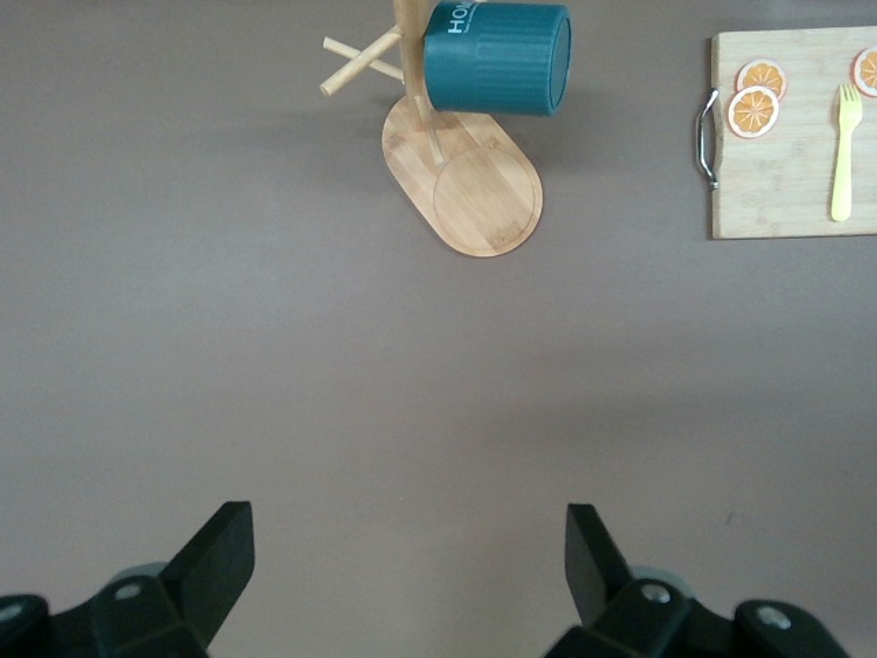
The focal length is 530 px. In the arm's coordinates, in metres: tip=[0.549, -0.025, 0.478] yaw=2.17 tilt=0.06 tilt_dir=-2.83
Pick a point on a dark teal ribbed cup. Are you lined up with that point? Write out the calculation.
Dark teal ribbed cup: at (496, 56)
Where the gripper would land: (428, 375)
Error right in the picture ≈ 0.059 m
Error up in the picture ≈ 0.260 m
Picture right, in the arm's axes = (cos(yaw), sin(yaw)) = (cos(2.17), sin(2.17)) = (-0.564, 0.826)
Picture up, in the arm's axes = (-sin(yaw), cos(yaw)) = (-0.826, -0.564)
Move = error right · picture right + error up · picture up = 0.059 · (-0.564, 0.826) + 0.260 · (-0.826, -0.564) = (-0.248, -0.098) m
Target = tip + move = (0.549, -0.025) + (-0.248, -0.098) = (0.301, -0.123) m
Distance to move = √((-0.248)² + (-0.098)²) = 0.267 m
Lined up (within 0.02 m)? 0.267 ≥ 0.02, so no
